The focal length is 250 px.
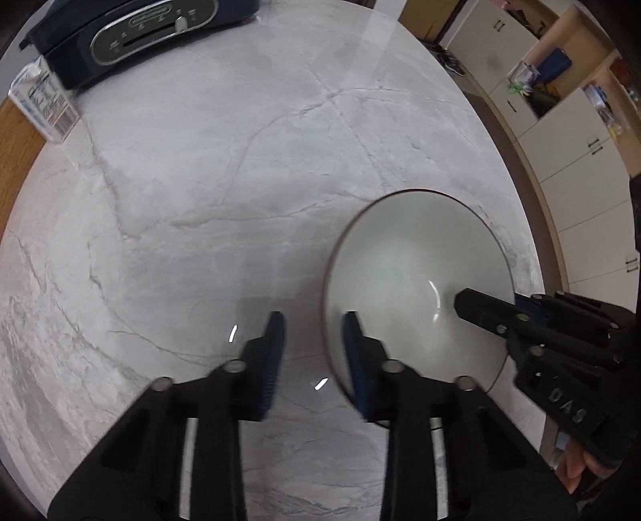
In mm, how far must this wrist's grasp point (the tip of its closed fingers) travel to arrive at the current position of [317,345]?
36

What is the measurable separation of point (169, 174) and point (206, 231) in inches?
2.53

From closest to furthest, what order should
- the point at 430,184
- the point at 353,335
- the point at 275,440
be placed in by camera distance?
the point at 353,335, the point at 275,440, the point at 430,184

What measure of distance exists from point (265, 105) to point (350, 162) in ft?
0.332

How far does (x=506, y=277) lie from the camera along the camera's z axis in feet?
0.455

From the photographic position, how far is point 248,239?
16.7 centimetres

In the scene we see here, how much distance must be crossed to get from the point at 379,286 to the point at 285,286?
0.063 meters

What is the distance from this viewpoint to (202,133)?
0.597 ft

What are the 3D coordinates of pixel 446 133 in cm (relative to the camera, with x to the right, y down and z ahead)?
(16.0, -15.1, 24.0)

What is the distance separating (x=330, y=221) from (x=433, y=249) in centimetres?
7.8

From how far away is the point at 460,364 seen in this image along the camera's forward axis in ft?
0.464

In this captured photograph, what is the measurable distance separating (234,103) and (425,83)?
0.891ft

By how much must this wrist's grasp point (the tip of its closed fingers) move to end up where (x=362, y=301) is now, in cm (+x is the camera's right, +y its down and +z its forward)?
(3.2, -0.7, 2.6)

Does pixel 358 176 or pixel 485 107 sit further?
pixel 485 107

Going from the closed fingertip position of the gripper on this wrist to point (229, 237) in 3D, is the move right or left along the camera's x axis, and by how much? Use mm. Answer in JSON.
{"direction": "left", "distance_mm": 59}

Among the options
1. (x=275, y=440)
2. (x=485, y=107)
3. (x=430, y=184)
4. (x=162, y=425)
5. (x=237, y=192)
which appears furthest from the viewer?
(x=485, y=107)

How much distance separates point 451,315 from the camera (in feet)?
0.536

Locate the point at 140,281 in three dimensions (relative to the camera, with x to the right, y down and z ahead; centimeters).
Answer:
(-12.4, 1.7, 14.5)

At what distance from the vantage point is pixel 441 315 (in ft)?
0.542

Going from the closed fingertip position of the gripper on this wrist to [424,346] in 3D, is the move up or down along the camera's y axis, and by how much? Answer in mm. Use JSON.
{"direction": "down", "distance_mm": 30}

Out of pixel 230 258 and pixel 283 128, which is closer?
pixel 230 258

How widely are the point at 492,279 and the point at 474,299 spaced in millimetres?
24

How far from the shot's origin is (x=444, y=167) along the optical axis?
0.222 meters

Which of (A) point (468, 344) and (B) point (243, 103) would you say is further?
(B) point (243, 103)

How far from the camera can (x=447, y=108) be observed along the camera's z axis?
0.260 meters

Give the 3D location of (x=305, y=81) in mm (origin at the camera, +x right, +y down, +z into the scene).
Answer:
(-9, -193, 220)

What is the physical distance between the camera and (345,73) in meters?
0.236
